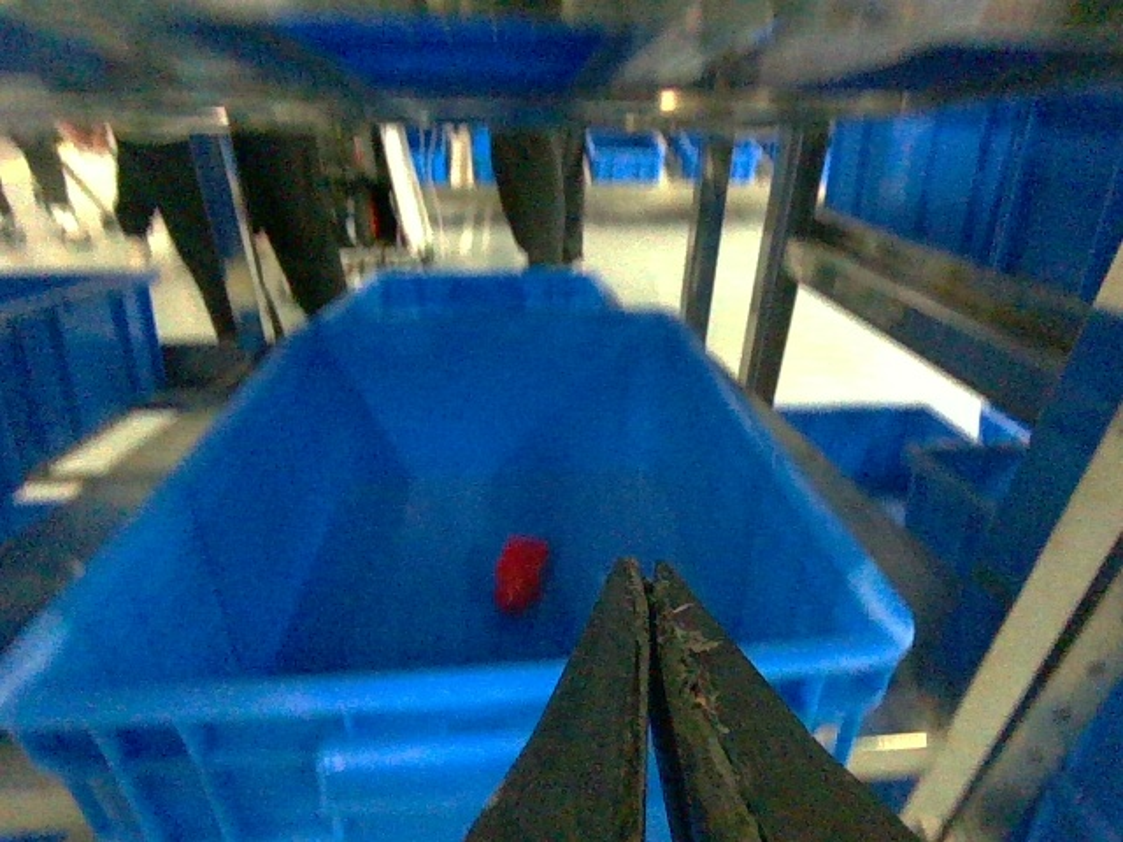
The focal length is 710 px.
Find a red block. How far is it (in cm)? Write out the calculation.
Position in the image: (522, 572)
Endpoints: (495, 573), (545, 577)
Size in pixels = √((545 − 495)² + (577 − 573)²) = 50 px
Actual size ≈ 3.8 cm
Distance = focal length × actual size ÷ size in pixels = 710 × 3.8 ÷ 50 = 54.0 cm
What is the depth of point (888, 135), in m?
0.845
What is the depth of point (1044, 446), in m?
0.352
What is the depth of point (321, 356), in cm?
60.5
